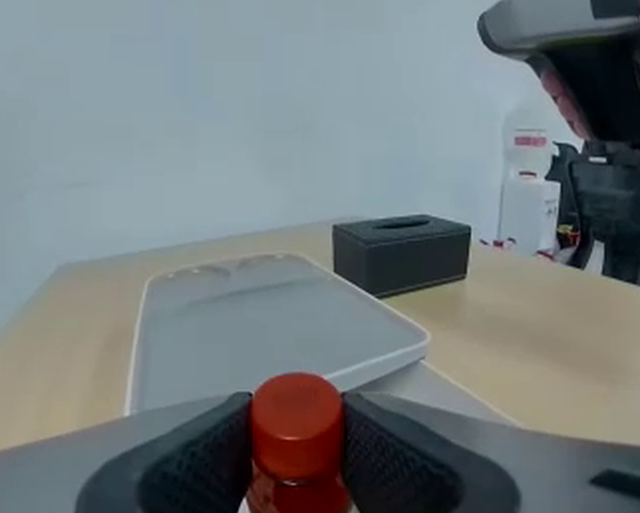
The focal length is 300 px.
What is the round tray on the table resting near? The tray is not round but rectangular with rounded corners, and it rests near a black box with a slot in its top.
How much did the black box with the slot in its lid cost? I can't tell its price from the photo.
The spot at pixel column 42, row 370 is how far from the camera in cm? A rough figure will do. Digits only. 26
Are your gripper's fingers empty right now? No, they are holding an object with a red top.
